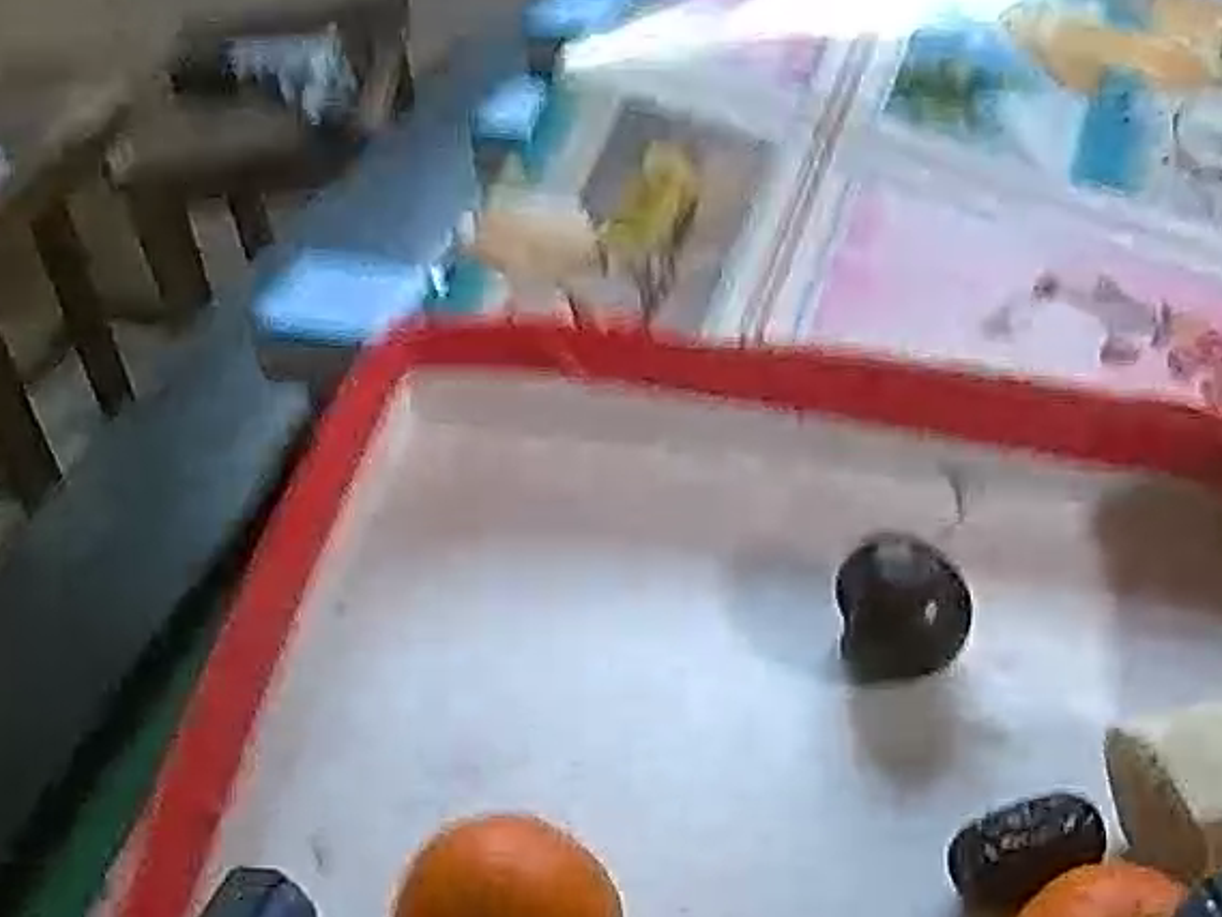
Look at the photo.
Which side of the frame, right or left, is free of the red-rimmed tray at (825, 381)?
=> Left
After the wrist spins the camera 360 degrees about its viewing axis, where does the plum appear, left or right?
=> Right
